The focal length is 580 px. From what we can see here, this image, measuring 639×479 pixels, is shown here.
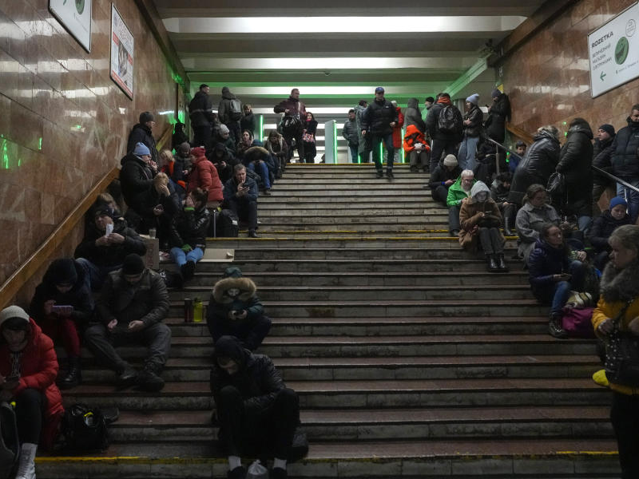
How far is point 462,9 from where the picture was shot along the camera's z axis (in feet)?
39.8

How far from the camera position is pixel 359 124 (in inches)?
489

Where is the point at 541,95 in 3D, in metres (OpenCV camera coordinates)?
(4.42, -2.87, 11.71)

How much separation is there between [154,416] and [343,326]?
7.14ft

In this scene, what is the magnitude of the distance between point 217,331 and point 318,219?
15.2ft

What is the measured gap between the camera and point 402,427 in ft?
15.2

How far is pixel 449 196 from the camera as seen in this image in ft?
29.3

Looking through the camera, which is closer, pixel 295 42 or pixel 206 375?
pixel 206 375

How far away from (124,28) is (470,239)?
6156 mm

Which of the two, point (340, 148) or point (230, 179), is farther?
point (340, 148)

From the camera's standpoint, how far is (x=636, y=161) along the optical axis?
24.8 feet

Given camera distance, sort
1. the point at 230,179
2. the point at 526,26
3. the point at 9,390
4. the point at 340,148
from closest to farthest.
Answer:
the point at 9,390
the point at 230,179
the point at 526,26
the point at 340,148

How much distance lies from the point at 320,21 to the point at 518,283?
27.8 feet

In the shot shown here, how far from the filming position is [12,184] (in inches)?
203

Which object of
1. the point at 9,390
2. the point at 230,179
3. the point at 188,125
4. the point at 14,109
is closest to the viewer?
the point at 9,390

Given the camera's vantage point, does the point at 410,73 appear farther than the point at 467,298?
Yes

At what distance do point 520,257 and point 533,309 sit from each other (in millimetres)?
1262

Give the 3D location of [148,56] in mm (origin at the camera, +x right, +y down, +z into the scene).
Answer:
(-3228, -3452, 10912)

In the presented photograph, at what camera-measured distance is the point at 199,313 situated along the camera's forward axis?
6.08 m

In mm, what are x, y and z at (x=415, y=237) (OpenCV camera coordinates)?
(1372, -28, 8363)

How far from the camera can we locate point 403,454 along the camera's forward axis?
4.27m

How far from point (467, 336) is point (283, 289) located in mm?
2121

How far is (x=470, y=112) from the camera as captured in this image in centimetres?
1116
